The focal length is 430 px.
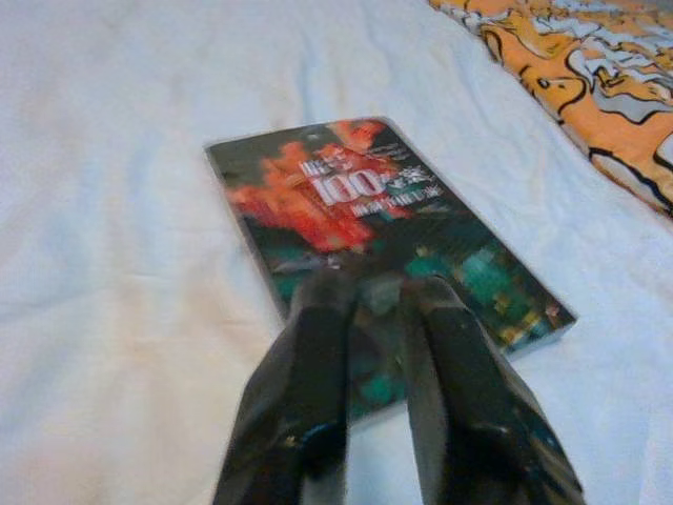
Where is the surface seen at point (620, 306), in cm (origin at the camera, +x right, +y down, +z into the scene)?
(16.7, 3.1, 25.2)

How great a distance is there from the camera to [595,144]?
39.4 cm

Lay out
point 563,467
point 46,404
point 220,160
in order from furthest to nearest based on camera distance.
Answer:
1. point 220,160
2. point 46,404
3. point 563,467

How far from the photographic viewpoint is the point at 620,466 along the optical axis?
0.18 metres

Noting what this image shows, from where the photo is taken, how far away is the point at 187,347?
0.606ft

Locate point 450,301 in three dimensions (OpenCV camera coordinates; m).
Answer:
(0.022, 0.009, 0.083)

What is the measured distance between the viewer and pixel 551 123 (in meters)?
0.43

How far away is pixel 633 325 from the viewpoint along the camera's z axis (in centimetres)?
24.3

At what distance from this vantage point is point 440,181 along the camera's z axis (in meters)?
0.29

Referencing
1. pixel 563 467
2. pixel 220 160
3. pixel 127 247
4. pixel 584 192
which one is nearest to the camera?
pixel 563 467

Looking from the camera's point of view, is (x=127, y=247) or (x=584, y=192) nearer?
(x=127, y=247)

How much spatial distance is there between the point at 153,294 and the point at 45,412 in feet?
0.21

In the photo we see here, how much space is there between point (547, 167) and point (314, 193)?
0.22 metres

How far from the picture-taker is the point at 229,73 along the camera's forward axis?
392 mm

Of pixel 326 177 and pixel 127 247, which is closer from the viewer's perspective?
pixel 127 247

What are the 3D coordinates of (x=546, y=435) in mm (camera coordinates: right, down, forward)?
(31, 27, 63)

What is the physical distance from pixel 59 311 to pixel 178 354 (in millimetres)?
56

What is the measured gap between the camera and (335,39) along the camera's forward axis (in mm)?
512

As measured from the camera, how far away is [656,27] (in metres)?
0.92

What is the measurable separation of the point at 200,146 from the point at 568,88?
409mm

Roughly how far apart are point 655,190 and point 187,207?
1.159 ft

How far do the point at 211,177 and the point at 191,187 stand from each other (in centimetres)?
1.6

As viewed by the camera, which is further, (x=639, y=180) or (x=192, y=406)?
(x=639, y=180)
